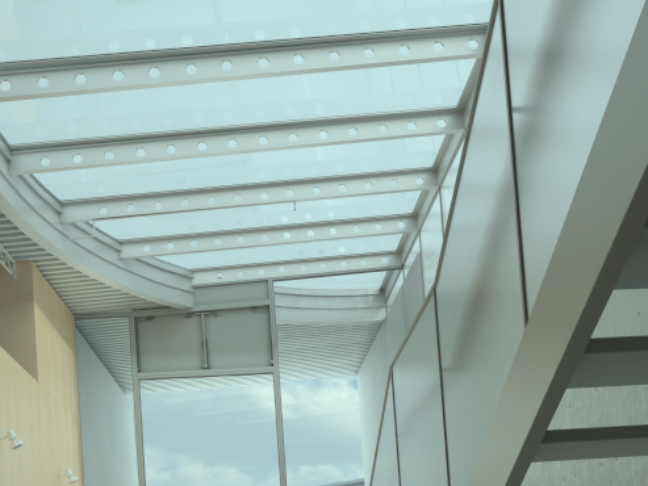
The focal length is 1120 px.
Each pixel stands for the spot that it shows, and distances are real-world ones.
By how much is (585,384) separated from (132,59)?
745 centimetres

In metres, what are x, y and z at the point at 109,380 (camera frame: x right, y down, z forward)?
(-3.04, 1.94, 16.04)

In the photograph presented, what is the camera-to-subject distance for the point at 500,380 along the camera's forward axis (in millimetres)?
3401

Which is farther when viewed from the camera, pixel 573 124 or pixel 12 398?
pixel 12 398

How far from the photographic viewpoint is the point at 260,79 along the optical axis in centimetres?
1073

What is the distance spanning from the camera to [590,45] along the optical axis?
8.25ft

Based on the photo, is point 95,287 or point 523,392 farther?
point 95,287

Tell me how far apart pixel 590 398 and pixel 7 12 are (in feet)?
16.8

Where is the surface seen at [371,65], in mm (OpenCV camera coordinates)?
(415, -1438, 10148)

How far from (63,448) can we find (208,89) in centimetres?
563

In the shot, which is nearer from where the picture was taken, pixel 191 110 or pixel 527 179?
pixel 527 179

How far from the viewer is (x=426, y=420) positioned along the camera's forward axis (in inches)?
191

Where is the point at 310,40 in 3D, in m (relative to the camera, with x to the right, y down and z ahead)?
(-0.09, -1.61, 10.08)

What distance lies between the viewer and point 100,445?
1574 cm

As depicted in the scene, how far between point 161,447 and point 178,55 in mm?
7267

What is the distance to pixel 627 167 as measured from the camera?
221cm

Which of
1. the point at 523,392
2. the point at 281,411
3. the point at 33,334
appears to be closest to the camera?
the point at 523,392

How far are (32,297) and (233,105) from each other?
12.4ft

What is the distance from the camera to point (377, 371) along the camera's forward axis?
1628cm

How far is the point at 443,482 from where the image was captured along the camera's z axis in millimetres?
4451

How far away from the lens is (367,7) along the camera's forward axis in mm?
9672

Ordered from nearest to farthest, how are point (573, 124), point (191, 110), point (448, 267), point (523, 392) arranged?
point (573, 124)
point (523, 392)
point (448, 267)
point (191, 110)

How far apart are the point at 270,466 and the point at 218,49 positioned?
24.3ft
